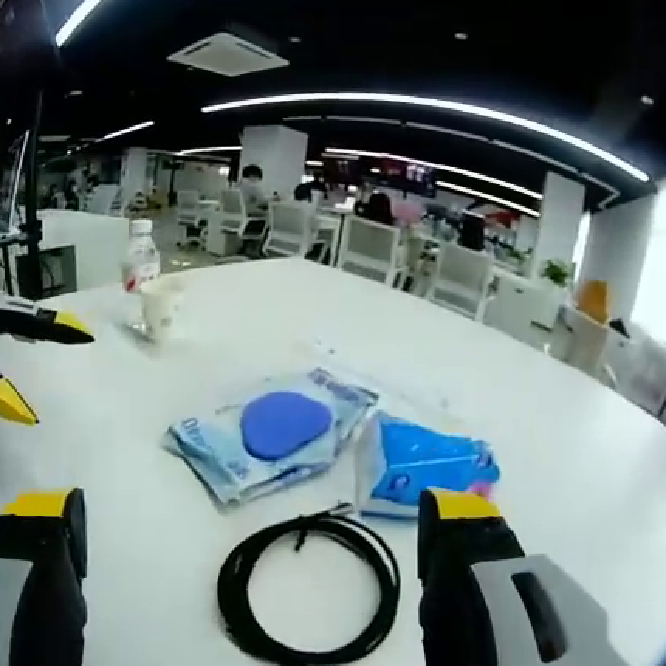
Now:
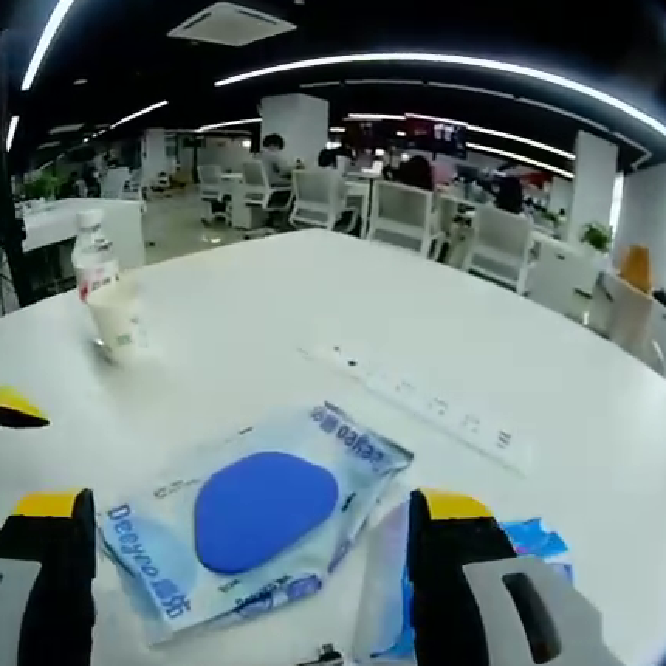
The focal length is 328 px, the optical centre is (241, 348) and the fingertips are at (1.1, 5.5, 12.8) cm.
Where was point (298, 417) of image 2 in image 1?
[300, 375]
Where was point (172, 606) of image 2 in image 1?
[238, 473]
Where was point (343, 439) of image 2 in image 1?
[330, 388]
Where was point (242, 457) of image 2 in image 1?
[267, 393]
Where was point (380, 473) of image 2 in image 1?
[357, 406]
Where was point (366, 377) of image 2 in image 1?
[342, 360]
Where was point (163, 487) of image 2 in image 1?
[219, 408]
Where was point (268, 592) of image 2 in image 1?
[297, 468]
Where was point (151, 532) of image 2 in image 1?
[213, 434]
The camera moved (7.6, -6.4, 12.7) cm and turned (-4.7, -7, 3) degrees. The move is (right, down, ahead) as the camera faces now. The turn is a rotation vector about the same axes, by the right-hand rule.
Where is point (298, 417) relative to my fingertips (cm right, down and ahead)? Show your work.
Match in image 1: (300, 375)
Lens distortion: small
With the camera's turn undone = (300, 375) rotated by (4.7, 7, -3) degrees = (343, 344)
Parallax in y = 344 - 417 = -73 px
Pixels from centre = 344 - 348 = -4 px
Depth = (focal length * move down - pixels from centre * move ahead) / parallax = (328 * (-6.4) - (-4) * 12.7) / (-73) = (-2099.2 - (-50.8)) / (-73) = -2048.4 / (-73) = 28.1 cm
Right of the camera ≈ 4.9 cm
Down from the camera ≈ 6.1 cm
Offset = (right, down, depth) - fingertips = (4.9, 6.1, 28.1) - (1.1, 5.5, 12.8) = (3.8, 0.6, 15.3) cm
Between the fingers? no
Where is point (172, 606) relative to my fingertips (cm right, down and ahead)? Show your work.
Match in image 1: (238, 473)
Lens distortion: too large to triangulate
Depth by eye ≈ 14.1 cm
Right of the camera ≈ -4.0 cm
Down from the camera ≈ 14.8 cm
Offset = (right, down, depth) - fingertips = (-4.0, 14.8, 14.1) - (1.1, 5.5, 12.8) = (-5.1, 9.3, 1.3) cm
Between the fingers? no
